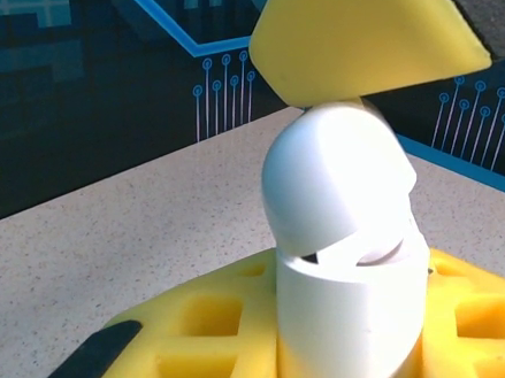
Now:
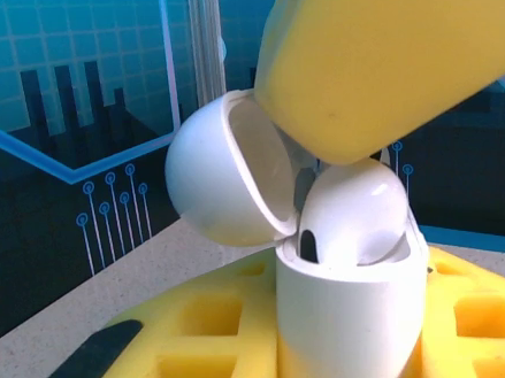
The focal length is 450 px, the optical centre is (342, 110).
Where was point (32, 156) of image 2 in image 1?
[168, 24]
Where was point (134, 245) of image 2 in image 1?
[234, 125]
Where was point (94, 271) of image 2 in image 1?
[199, 138]
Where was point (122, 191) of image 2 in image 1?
[234, 74]
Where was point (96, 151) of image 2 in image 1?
[219, 31]
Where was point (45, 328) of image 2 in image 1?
[157, 173]
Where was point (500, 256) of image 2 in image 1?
out of view
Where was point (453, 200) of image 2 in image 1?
out of view
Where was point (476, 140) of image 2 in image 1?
out of view
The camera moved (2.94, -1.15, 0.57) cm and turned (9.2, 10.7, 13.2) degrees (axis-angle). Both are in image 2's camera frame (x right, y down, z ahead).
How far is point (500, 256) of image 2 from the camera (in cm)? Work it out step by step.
Same point in image 1: out of view, so can't triangulate
Depth by eye ≈ 63.3 cm
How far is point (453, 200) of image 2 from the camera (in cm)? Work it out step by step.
Same point in image 1: out of view, so can't triangulate
Depth by eye ≈ 72.3 cm
